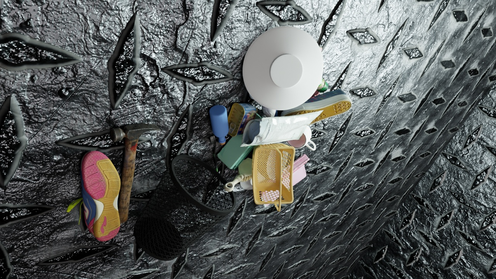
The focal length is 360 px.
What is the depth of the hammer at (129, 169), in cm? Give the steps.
Edges: (154, 125), (120, 222)
Physical size parallel to the image plane ≈ 27.5 cm
Size in pixels = sqrt((154 - 120)^2 + (222 - 125)^2) = 103 px
Distance from the camera = focal length * physical size / size in pixels = 360 * 27.5 / 103 = 96.1 cm
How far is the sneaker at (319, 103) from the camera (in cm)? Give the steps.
Edges: (280, 116), (345, 93)
Physical size parallel to the image plane ≈ 23.0 cm
Size in pixels = sqrt((345 - 280)^2 + (116 - 93)^2) = 69 px
Distance from the camera = focal length * physical size / size in pixels = 360 * 23.0 / 69 = 120.0 cm
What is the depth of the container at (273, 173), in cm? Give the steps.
Edges: (280, 143), (278, 211)
Physical size parallel to the image plane ≈ 21.0 cm
Size in pixels = sqrt((280 - 278)^2 + (211 - 143)^2) = 68 px
Distance from the camera = focal length * physical size / size in pixels = 360 * 21.0 / 68 = 111.2 cm
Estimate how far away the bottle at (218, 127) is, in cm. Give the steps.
Edges: (216, 105), (222, 145)
Physical size parallel to the image plane ≈ 11.6 cm
Size in pixels = sqrt((222 - 216)^2 + (145 - 105)^2) = 40 px
Distance from the camera = focal length * physical size / size in pixels = 360 * 11.6 / 40 = 104.4 cm
